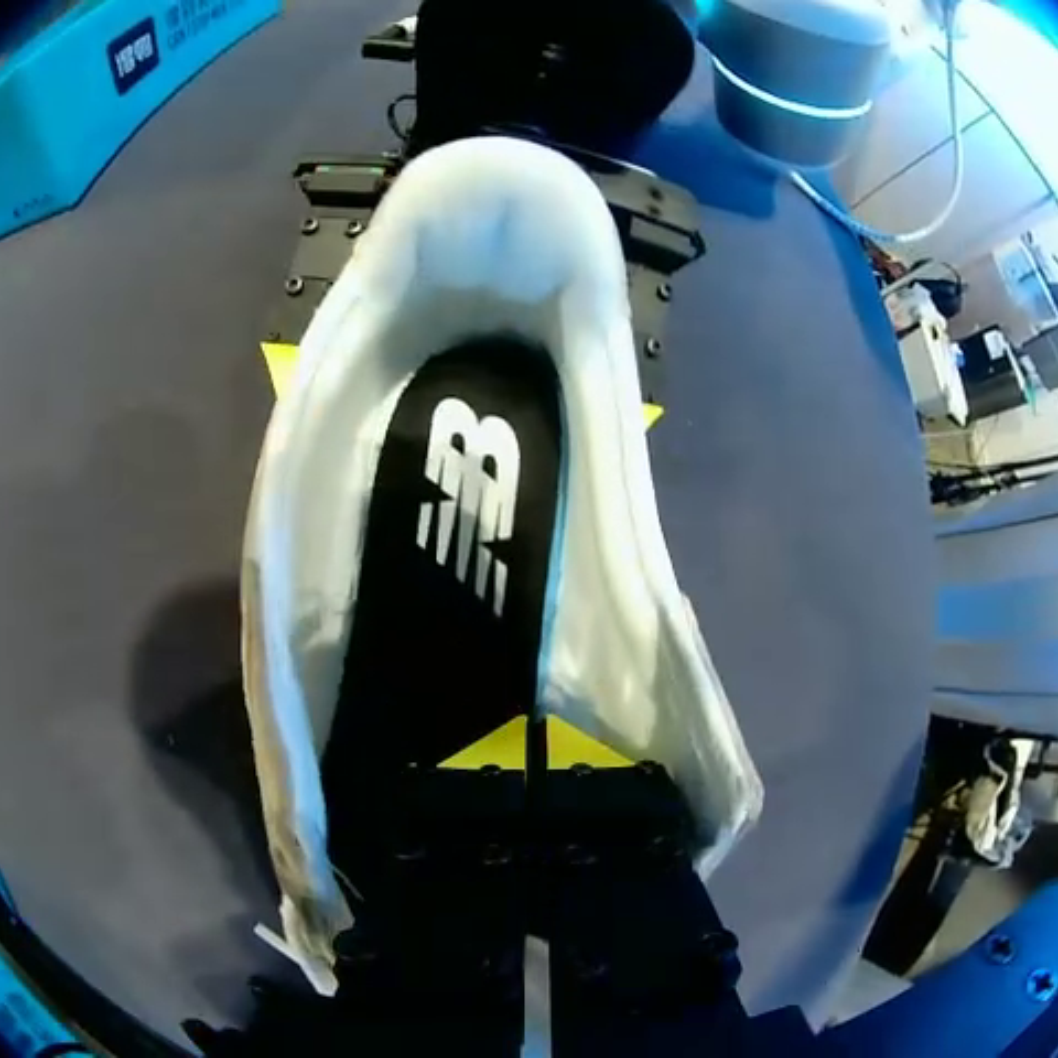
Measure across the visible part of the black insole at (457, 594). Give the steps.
Real size ≈ 4.4 cm
Opposite edges: (361, 577), (543, 609)
Size in the image = sqrt((543 - 361)^2 + (609 - 577)^2) = 185 px
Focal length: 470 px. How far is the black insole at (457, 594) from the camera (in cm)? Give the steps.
Depth = focal length * real size / size in the image = 470 * 4.4 / 185 = 11.2 cm
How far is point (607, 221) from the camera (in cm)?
6.9
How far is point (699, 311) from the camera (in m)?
0.220
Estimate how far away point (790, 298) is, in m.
0.249
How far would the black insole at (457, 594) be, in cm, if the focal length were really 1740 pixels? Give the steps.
Depth = focal length * real size / size in the image = 1740 * 4.4 / 185 = 41.4 cm
